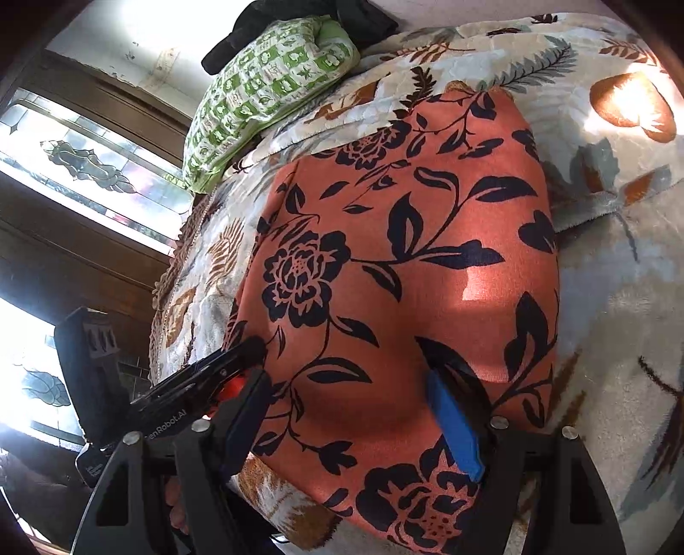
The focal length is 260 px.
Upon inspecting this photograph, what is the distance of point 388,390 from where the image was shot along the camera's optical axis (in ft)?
0.37

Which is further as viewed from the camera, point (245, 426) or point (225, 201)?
point (225, 201)

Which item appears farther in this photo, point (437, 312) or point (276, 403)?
point (276, 403)

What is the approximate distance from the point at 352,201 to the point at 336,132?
0.22m

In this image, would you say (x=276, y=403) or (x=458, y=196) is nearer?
(x=458, y=196)

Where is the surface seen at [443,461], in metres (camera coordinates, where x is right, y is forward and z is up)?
(0.039, 0.088, -0.066)

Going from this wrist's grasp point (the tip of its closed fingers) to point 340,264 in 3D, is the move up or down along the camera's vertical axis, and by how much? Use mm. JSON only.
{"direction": "up", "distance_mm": 58}

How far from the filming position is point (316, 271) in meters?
0.16

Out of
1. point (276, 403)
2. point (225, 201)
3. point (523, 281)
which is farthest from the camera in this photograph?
point (225, 201)

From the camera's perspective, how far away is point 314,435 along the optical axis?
123mm

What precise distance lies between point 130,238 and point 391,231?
3.466 ft

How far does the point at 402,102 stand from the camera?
0.804 feet

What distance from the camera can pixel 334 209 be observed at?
0.569ft

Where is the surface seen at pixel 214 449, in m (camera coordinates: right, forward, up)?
(-0.041, 0.065, -0.046)

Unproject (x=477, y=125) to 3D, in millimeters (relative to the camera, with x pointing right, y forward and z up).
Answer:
(83, 124, 111)

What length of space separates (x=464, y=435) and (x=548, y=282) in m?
0.07

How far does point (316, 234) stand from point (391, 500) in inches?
6.33

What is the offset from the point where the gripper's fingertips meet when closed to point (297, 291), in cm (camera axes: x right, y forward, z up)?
(-3.2, 3.5, 4.2)

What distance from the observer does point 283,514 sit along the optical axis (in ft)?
0.56

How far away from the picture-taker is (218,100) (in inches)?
14.39

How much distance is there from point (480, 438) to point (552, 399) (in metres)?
0.07

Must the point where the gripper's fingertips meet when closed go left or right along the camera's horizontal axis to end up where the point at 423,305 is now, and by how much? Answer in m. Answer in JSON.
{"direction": "right", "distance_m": 0.033}

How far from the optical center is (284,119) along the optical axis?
433 millimetres

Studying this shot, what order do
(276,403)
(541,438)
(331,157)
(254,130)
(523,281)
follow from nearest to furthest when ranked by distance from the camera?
(541,438), (523,281), (276,403), (331,157), (254,130)

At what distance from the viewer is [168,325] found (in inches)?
17.76

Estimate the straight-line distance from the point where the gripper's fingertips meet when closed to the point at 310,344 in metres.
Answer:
0.03
